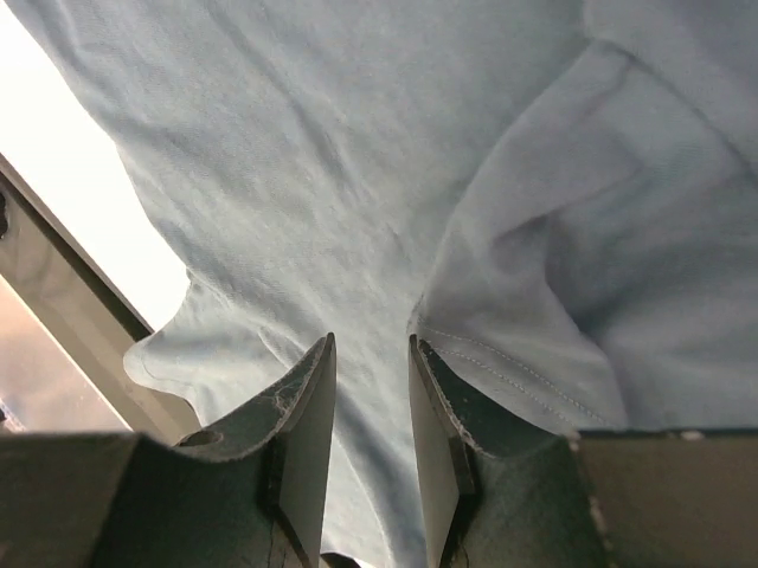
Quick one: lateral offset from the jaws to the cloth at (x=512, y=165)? Probably 38 millimetres to the right.
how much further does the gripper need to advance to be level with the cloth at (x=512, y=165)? Around 22 millimetres forward.
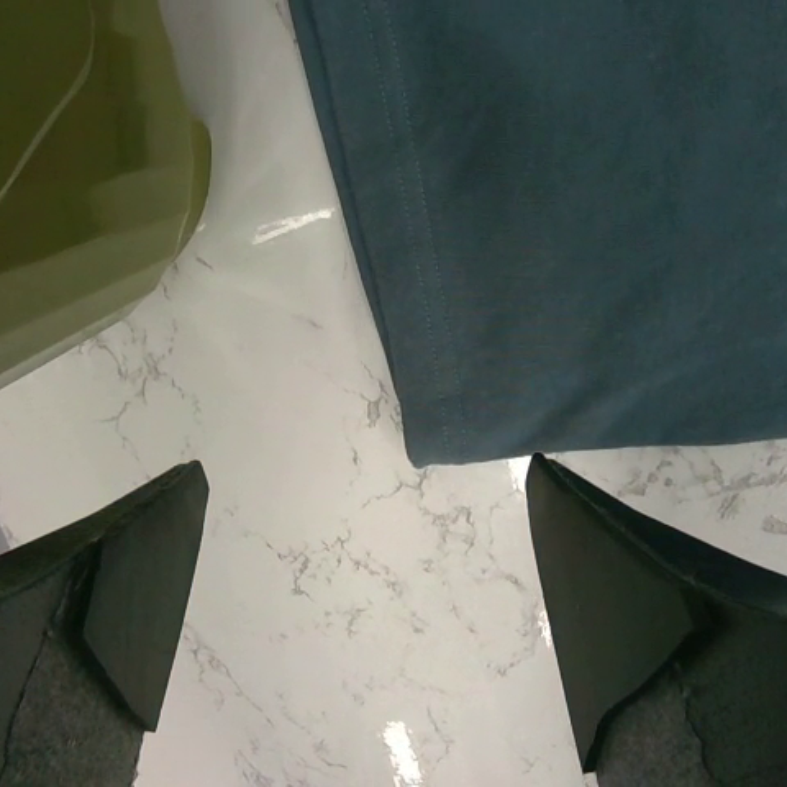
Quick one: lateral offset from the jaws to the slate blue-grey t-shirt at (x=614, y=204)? Probably 73 millimetres to the right.
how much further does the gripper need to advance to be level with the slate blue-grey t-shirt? Around 82 millimetres forward.
